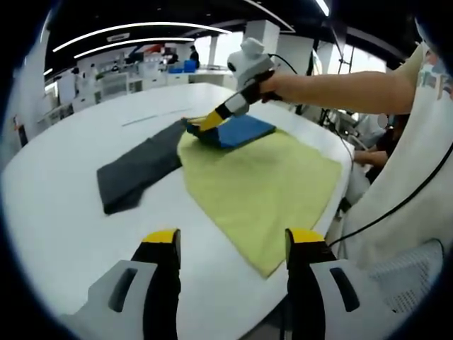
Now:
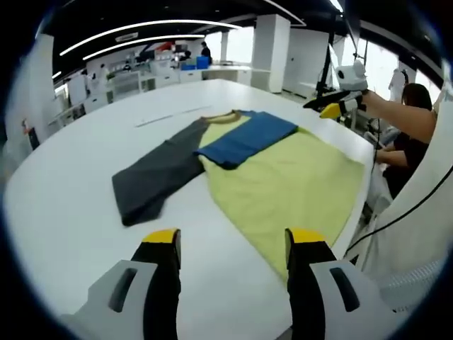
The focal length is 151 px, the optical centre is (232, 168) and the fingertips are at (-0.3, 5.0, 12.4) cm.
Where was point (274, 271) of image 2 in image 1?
[251, 266]
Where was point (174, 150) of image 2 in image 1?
[155, 147]
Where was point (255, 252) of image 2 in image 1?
[230, 244]
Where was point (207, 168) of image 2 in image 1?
[184, 164]
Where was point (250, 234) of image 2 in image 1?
[225, 227]
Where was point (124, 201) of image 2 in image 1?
[107, 192]
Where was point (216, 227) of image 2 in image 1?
[193, 218]
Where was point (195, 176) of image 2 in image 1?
[173, 169]
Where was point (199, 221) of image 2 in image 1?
[175, 210]
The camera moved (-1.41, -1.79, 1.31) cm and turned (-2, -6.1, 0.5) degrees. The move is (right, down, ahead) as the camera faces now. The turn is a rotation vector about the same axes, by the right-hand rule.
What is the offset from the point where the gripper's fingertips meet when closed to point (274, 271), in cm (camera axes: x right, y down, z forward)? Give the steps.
Same point in image 1: (251, 266)
Lens distortion: too large to triangulate
Depth by eye: about 14.3 cm
Right of the camera: about 4.9 cm
Down from the camera: about 12.2 cm
From the fingertips = (right, down, depth) - fingertips = (4.9, 12.2, 14.3) - (-0.3, 5.0, 12.4) = (5.2, 7.2, 1.9) cm
Between the fingers? no
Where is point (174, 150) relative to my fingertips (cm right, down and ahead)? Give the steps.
Same point in image 1: (155, 147)
Lens distortion: small
Without the rotation = (155, 147) rotated by (2, 6.1, -0.5) degrees = (174, 143)
Shift in y = 143 - 150 = -7 px, too small to triangulate
Depth by eye: about 30.3 cm
Right of the camera: about -12.4 cm
Down from the camera: about -3.9 cm
From the fingertips = (right, down, depth) - fingertips = (-12.4, -3.9, 30.3) - (-0.3, 5.0, 12.4) = (-12.1, -8.9, 17.9) cm
Between the fingers? no
